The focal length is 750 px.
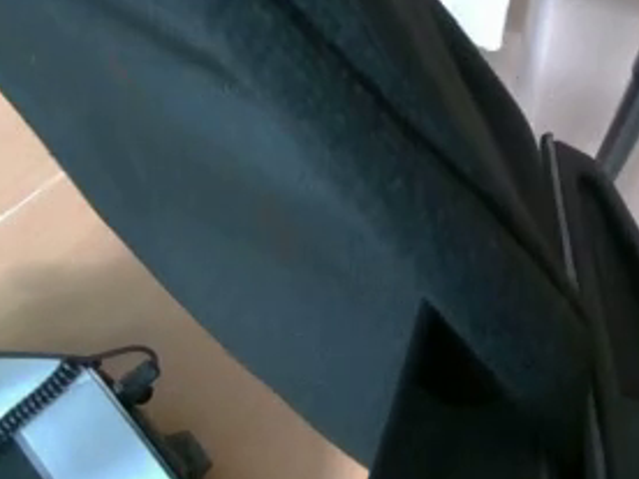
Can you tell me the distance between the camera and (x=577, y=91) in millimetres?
945

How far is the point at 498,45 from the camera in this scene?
36.13 inches

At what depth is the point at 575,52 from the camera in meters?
0.858

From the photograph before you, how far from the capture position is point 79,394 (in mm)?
890

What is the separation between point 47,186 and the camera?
1.263 metres

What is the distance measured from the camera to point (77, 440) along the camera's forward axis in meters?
0.874
